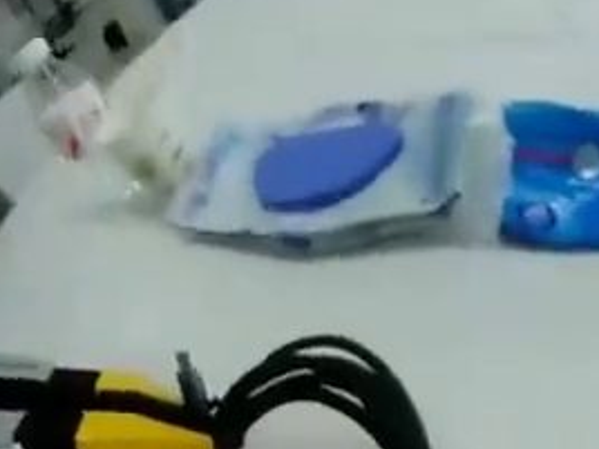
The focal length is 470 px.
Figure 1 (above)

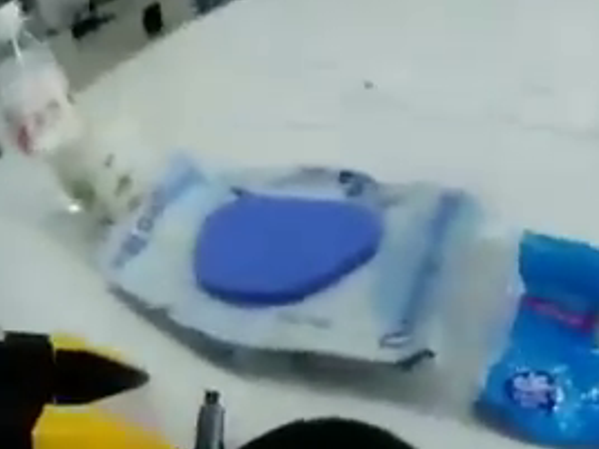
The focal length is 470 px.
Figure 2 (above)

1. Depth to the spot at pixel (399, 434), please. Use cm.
15.7 cm
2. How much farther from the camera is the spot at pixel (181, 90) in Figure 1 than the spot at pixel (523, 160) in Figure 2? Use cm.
29.3 cm
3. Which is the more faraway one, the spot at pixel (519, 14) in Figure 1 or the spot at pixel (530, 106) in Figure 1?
the spot at pixel (519, 14) in Figure 1
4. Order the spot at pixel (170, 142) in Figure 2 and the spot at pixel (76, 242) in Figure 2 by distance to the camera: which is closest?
the spot at pixel (76, 242) in Figure 2
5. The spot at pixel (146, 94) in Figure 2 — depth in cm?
54.1 cm
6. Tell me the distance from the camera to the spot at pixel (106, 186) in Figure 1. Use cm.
47.5 cm
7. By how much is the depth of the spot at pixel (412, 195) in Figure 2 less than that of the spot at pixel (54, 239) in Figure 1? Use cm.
23.3 cm
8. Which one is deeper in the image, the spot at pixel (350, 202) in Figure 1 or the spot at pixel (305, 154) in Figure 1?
the spot at pixel (305, 154) in Figure 1
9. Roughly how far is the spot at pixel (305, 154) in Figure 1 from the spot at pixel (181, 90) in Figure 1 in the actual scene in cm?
30.5 cm
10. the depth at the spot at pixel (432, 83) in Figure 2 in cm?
36.9 cm
